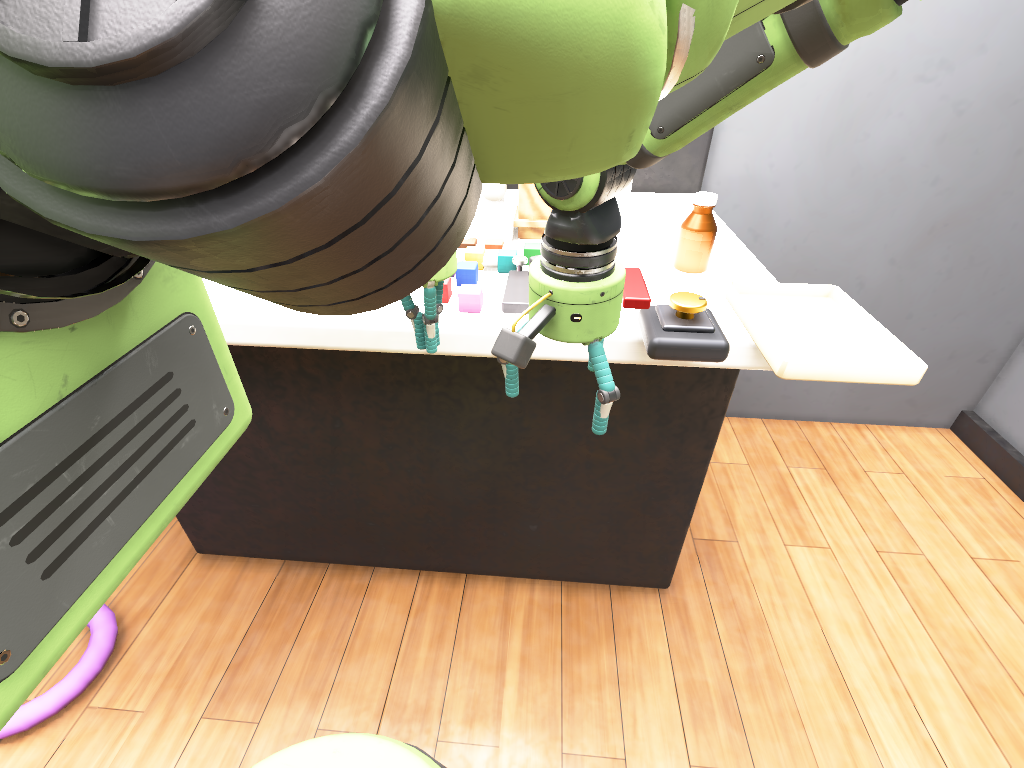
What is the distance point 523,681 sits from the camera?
3.684 feet

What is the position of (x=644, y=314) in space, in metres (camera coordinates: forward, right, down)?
(0.730, 0.198, -0.104)

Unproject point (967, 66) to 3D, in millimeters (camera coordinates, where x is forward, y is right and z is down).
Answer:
(1240, 1155, -805)

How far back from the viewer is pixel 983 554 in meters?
1.409

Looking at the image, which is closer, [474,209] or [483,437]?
[474,209]

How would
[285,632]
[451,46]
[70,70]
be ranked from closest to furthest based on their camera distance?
[70,70], [451,46], [285,632]

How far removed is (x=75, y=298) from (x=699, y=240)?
3.019ft

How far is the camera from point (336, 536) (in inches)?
50.75

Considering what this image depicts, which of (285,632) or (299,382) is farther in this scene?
(285,632)

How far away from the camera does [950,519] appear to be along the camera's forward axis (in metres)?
1.512

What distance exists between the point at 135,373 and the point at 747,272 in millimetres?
996

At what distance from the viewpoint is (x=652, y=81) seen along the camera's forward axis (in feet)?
0.331

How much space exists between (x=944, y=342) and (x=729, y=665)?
1359mm

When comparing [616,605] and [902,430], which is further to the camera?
[902,430]

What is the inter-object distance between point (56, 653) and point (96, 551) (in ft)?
0.100

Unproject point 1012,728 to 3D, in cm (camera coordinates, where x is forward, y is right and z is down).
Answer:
(105.0, 107.5, 74.0)

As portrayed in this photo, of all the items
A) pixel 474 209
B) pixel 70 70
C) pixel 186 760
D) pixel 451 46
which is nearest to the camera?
pixel 70 70

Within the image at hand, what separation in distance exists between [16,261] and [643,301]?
0.589 m

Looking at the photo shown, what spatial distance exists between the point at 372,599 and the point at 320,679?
21.0cm

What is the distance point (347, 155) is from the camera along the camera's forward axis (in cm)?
8.3

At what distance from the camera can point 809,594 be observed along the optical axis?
1.304 meters

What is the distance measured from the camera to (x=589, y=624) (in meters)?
1.234

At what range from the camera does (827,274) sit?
1.570 meters
